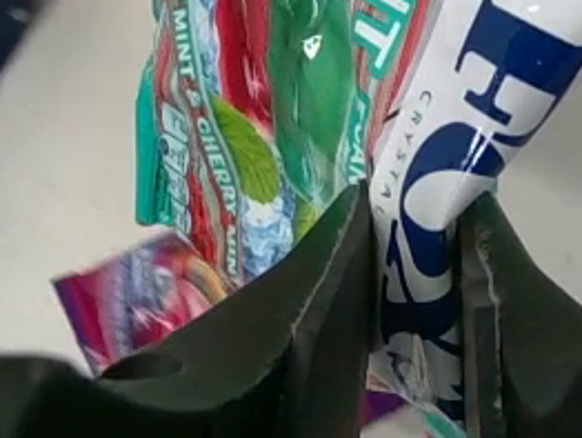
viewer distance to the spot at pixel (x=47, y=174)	489 millimetres
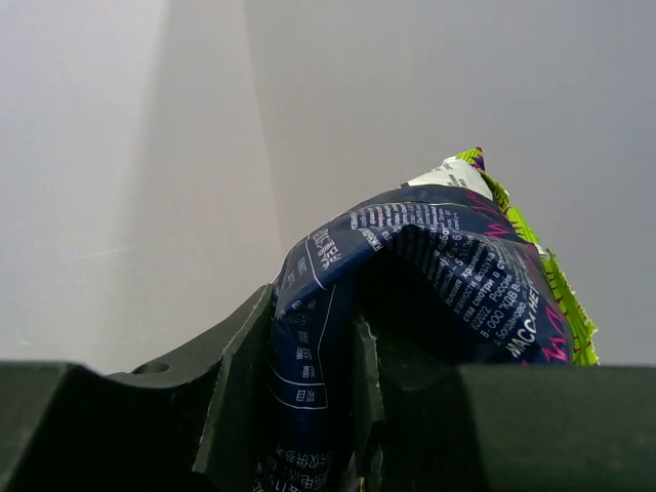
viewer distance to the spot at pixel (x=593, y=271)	673 millimetres
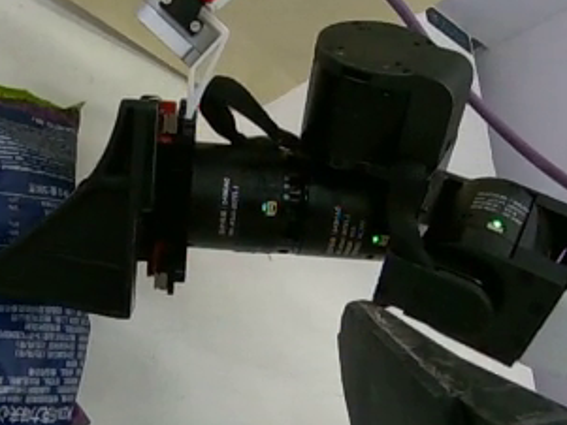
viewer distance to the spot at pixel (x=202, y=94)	363 millimetres
